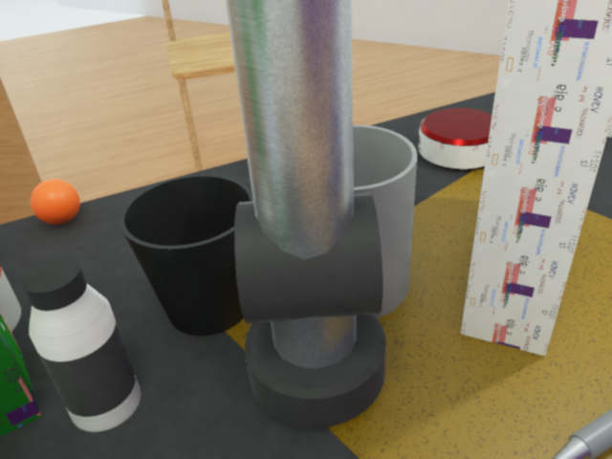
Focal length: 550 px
Input: Work out whether pixel <189, 210> or the ball located at <54, 202> is the more distant one.
1) pixel <189, 210> 2) the ball located at <54, 202>
Output: 2
Input: Work out whether the bottle located at <80, 345> or the can located at <455, 139> is the more distant one.
1) the can 2) the bottle
Output: 1
Input: Work out whether the cup located at <190, 269> or pixel <246, 291> is the more distant one.
1) pixel <246, 291> 2) the cup located at <190, 269>
Output: 2
Input: Work out whether pixel <110, 236> or pixel <384, 240> is the more distant one.
1) pixel <110, 236> 2) pixel <384, 240>
Output: 1
Input: Work out whether pixel <498, 422> or pixel <208, 323> is the more distant one.
1) pixel <498, 422> 2) pixel <208, 323>
Output: 2
Input: How distant is the can located at <455, 139> from the bottle located at <80, 345>?
1) 33.0 inches 2) 15.6 inches 3) 69.6 inches 4) 146.7 inches
Output: 2
Input: Could you check if pixel <497, 303> is closer to the camera than 7.4 inches?
1) Yes 2) No
Output: 2
